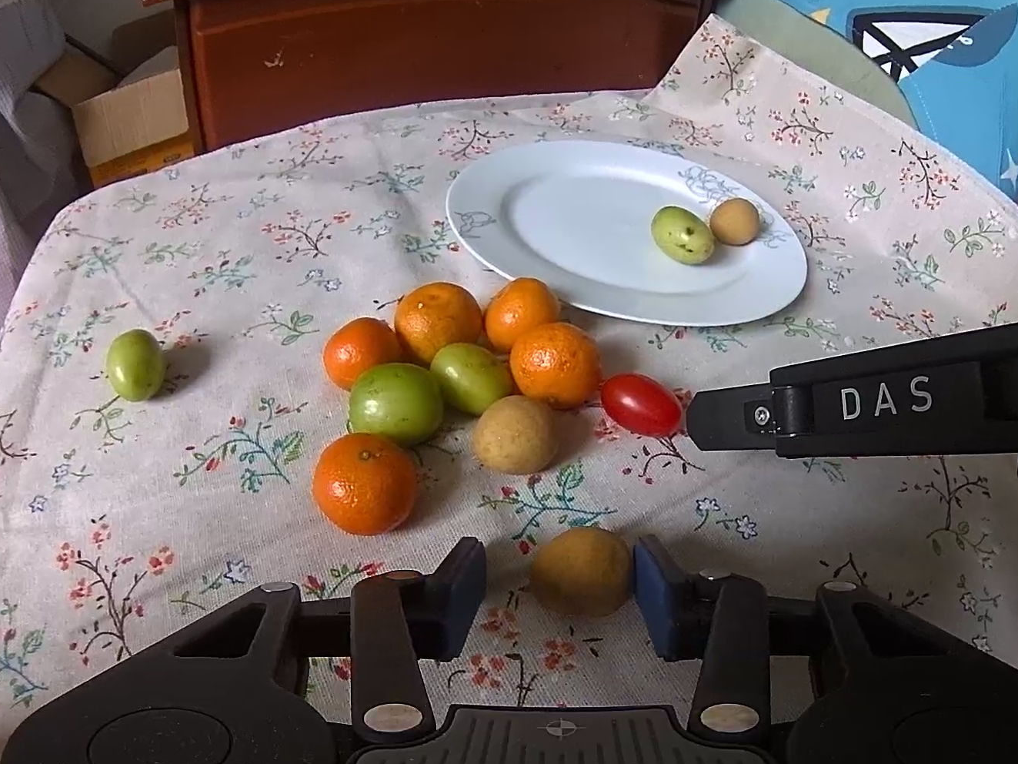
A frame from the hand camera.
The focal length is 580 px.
Tell me which way the blue cushion at (946, 58) should move sideways to be centred in the frame. left
where is the brown fruit at (515, 435) relative to the cardboard box at (130, 118) in camera left/right, up/down, forward/back terms? Measure in cm. Use signs: + is left and down and forward. (-39.4, 28.4, -19.1)
The lone green fruit at (135, 364) is the target. Which way does the brown longan have to move in the image to reach it, right or left? left
which direction in depth does the wooden headboard at (438, 26) travel to get to the lone green fruit at (135, 364): farther from the camera or closer to it? closer
Left or right: which way does the wooden headboard at (438, 26) travel to reach the blue cushion at (946, 58) in this shot? right
If the robot picked up the lone green fruit at (135, 364) and carried it over to the brown longan, would it move up or down in the image? down
